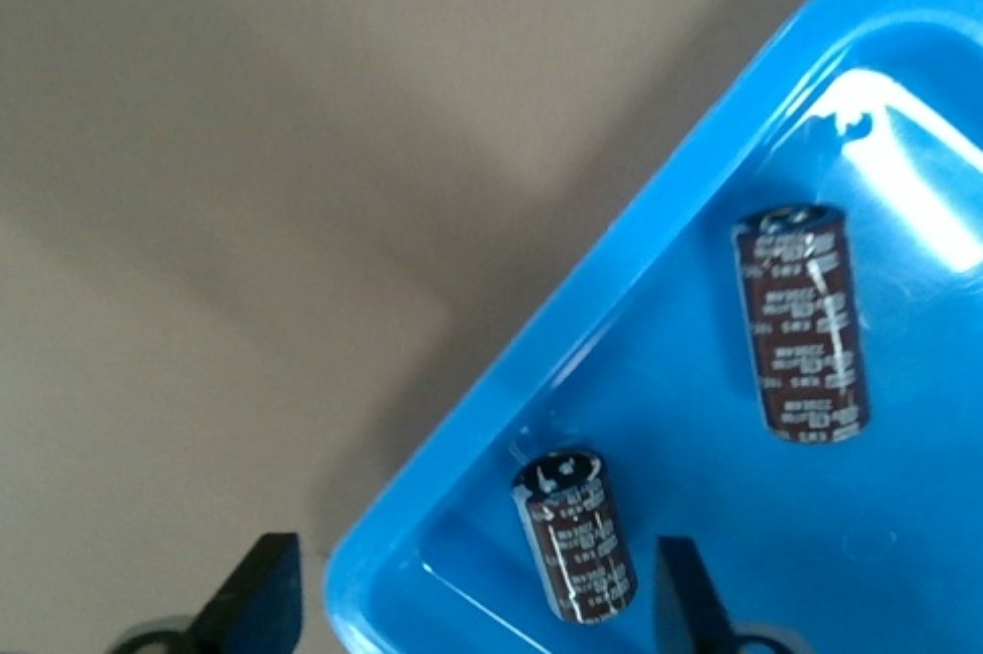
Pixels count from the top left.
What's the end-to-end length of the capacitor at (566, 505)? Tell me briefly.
Along its longest axis, the capacitor at (566, 505) measures 0.052 m.
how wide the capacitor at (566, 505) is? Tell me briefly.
Measured across, the capacitor at (566, 505) comes to 0.027 m.
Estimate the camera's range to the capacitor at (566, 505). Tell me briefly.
The camera is separated from the capacitor at (566, 505) by 0.228 m.
